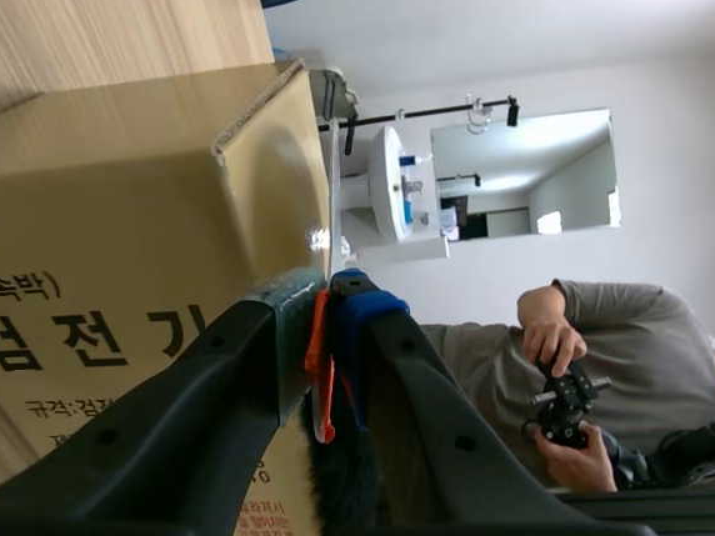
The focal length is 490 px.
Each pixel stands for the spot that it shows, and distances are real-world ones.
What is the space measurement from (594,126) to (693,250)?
2.504ft

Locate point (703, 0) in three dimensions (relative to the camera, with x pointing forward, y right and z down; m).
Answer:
(1.796, 1.309, -1.014)

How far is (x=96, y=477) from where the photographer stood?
57 mm

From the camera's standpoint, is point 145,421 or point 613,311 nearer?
point 145,421

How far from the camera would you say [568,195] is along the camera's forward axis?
2.512 meters

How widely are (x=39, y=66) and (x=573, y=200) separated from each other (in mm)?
2637

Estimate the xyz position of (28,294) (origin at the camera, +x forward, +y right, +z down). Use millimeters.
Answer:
(131, -88, 7)

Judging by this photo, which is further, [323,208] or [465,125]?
[465,125]

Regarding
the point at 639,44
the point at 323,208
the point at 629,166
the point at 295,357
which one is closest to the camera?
the point at 295,357

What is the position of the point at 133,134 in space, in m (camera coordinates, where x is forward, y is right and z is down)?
(0.125, -0.057, -0.034)

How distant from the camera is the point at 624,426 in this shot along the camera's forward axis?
0.882 metres

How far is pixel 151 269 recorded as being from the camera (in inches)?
4.78

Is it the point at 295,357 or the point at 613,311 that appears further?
the point at 613,311

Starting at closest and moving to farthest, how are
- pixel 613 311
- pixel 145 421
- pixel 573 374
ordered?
pixel 145 421 → pixel 573 374 → pixel 613 311

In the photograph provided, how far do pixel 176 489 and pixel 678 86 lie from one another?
2.821 m

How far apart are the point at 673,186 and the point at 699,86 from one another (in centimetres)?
47.8

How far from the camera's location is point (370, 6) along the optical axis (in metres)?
1.665

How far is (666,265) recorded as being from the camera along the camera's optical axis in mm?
2304

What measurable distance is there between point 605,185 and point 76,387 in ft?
8.662

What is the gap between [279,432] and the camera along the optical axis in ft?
0.486

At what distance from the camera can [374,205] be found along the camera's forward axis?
2.233m

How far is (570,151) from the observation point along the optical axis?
2519 mm

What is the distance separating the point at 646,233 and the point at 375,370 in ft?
8.641
